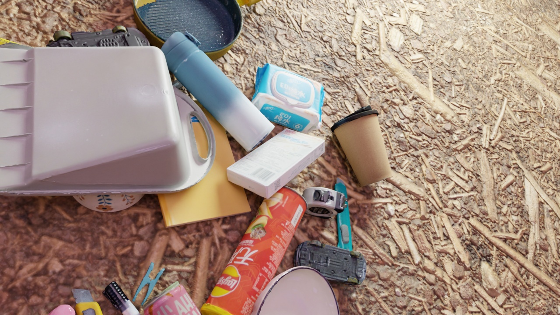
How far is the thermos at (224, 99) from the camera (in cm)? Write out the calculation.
Opposite edges: (168, 38), (261, 142)
Actual span across the line of sight ~ 22.8 cm
Span in pixels = sqrt((261 - 168)**2 + (142 - 38)**2) = 140 px
Focal length ~ 400 px
Distance = focal length * actual span / span in pixels = 400 * 22.8 / 140 = 65.1 cm
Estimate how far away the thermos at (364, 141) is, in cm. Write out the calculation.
Opposite edges: (350, 114), (385, 178)
Actual span across the line of sight ~ 13.7 cm
Span in pixels = sqrt((385 - 350)**2 + (178 - 114)**2) = 73 px
Distance = focal length * actual span / span in pixels = 400 * 13.7 / 73 = 75.1 cm
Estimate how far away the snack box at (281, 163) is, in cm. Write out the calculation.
Opposite edges: (242, 187), (317, 136)
Actual span across the line of sight ~ 14.7 cm
Span in pixels = sqrt((317 - 242)**2 + (187 - 136)**2) = 91 px
Distance = focal length * actual span / span in pixels = 400 * 14.7 / 91 = 64.6 cm
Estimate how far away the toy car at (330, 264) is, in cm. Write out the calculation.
Opposite edges: (294, 252), (366, 273)
Actual span across the line of sight ~ 11.9 cm
Span in pixels = sqrt((366 - 294)**2 + (273 - 252)**2) = 75 px
Distance = focal length * actual span / span in pixels = 400 * 11.9 / 75 = 63.5 cm
